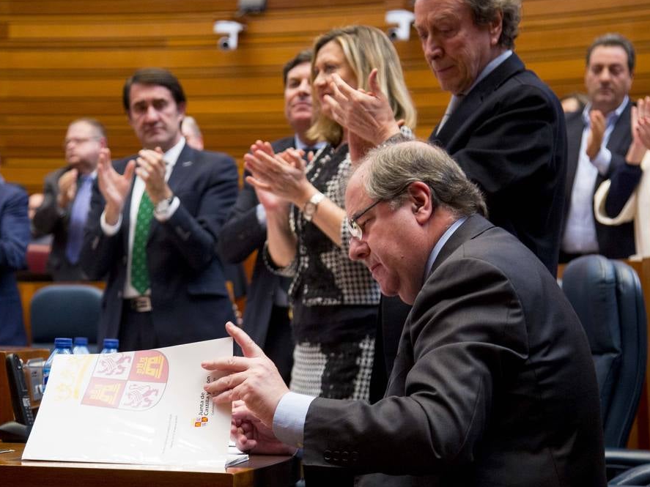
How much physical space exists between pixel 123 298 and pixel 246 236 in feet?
1.61

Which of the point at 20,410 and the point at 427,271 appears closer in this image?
the point at 427,271

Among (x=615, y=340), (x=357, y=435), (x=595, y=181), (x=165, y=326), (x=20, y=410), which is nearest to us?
(x=357, y=435)

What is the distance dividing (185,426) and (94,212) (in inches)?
66.4

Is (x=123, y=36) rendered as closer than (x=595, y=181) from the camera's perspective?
No

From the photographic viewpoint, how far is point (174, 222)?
277 cm

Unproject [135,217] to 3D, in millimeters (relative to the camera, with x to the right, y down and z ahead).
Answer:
(-570, -80, 2976)

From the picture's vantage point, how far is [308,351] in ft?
7.08

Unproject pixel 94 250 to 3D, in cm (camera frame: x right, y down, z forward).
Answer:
(-68, 2, 293)

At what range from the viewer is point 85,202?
5.06m

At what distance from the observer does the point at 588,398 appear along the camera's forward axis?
54.1 inches

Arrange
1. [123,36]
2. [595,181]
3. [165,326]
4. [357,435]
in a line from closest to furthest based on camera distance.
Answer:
[357,435], [165,326], [595,181], [123,36]

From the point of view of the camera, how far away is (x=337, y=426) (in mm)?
1309

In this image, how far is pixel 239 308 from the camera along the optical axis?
431 cm

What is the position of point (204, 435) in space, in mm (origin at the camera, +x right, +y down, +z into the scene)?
(-181, 288, 1484)

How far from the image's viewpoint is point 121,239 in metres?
2.94

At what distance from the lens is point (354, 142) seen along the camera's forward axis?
82.3 inches

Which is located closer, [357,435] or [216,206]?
[357,435]

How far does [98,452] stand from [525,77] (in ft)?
3.70

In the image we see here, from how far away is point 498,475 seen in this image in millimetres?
1338

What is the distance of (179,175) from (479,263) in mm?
1879

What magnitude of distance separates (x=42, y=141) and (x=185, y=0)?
57.4 inches

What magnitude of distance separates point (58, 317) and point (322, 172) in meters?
2.14
